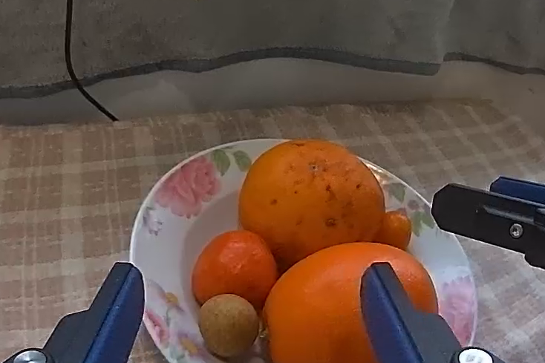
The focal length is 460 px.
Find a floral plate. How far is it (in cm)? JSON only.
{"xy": [188, 204], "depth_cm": 24.1}
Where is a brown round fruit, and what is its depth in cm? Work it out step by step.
Pixel: (230, 325)
Edges: (202, 334), (258, 316)
Size in the image = √((258 - 202)² + (334 - 316)²) = 59 px
Actual size ≈ 2.4 cm
Depth = focal length · actual size / size in the image = 460 · 2.4 / 59 = 18.7 cm
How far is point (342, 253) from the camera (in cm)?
18.2
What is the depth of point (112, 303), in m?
0.095
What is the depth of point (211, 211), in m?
0.248
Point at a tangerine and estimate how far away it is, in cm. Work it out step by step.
Pixel: (308, 194)
Edges: (240, 219), (374, 176)
Size in the image = √((374 - 240)² + (219 - 176)²) = 141 px
Actual size ≈ 7.1 cm
Depth = focal length · actual size / size in the image = 460 · 7.1 / 141 = 23.2 cm
